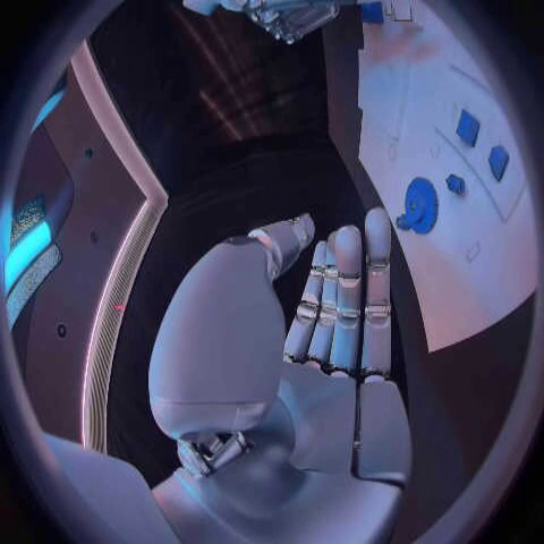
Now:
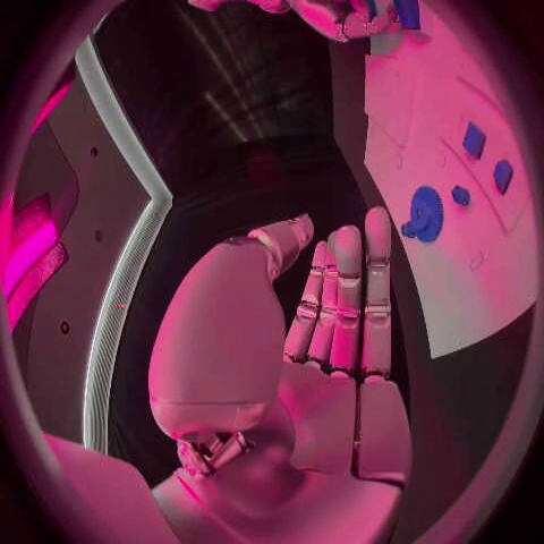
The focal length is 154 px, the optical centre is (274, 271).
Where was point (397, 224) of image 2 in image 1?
[392, 218]
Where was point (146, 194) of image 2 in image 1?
[142, 194]
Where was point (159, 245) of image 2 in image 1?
[155, 245]
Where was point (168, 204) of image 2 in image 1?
[163, 204]
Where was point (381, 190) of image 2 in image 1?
[375, 185]
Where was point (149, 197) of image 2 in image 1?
[144, 197]
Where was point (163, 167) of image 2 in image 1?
[159, 166]
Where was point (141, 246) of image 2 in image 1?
[137, 246]
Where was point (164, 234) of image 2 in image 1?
[160, 233]
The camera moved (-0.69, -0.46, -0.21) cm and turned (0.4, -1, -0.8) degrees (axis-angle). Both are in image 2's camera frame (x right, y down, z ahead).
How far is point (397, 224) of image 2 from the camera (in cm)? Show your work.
Same point in image 1: (392, 218)
Lens distortion: too large to triangulate
Depth ≈ 23.1 cm
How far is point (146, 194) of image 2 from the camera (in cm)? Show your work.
Same point in image 1: (142, 194)
Lens distortion: too large to triangulate
Depth ≈ 122.7 cm
